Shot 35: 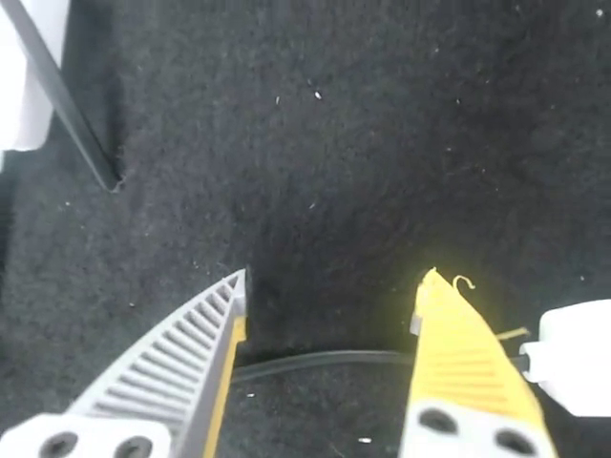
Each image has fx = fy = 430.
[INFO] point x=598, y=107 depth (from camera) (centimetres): 12.9
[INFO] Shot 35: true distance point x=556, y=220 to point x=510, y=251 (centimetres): 1.7
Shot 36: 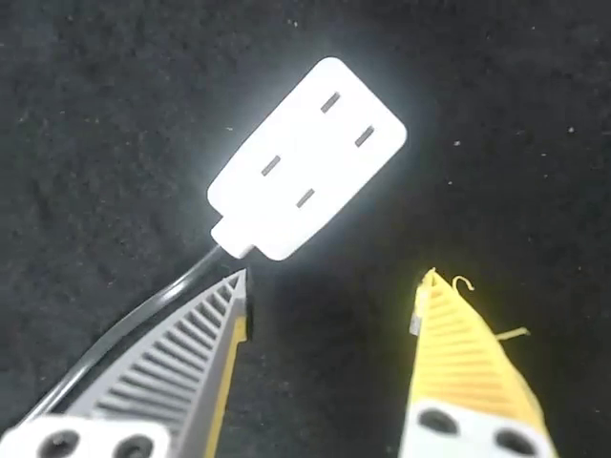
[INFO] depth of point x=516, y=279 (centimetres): 13.7
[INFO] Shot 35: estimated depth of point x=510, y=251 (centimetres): 13.2
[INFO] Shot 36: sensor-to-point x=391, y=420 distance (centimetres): 14.0
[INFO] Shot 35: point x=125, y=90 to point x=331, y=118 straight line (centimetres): 5.7
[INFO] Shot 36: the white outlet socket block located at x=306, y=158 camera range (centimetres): 11.9
